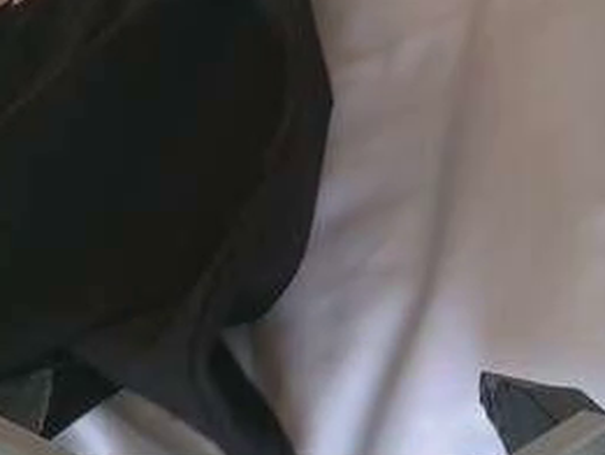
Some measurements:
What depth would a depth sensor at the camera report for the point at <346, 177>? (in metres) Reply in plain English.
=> Relative to the camera, the point at <346, 177> sits at a depth of 0.315 meters.
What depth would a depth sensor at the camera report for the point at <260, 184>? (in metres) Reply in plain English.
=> Relative to the camera, the point at <260, 184> sits at a depth of 0.314 meters.
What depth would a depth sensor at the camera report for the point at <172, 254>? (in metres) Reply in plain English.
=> Relative to the camera, the point at <172, 254> sits at a depth of 0.323 meters.
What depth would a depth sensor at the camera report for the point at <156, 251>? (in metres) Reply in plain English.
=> Relative to the camera, the point at <156, 251> sits at a depth of 0.326 meters.
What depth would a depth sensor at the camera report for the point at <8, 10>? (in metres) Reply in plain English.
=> Relative to the camera, the point at <8, 10> sits at a depth of 0.532 meters.
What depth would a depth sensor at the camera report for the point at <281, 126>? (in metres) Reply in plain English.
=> Relative to the camera, the point at <281, 126> sits at a depth of 0.330 meters.
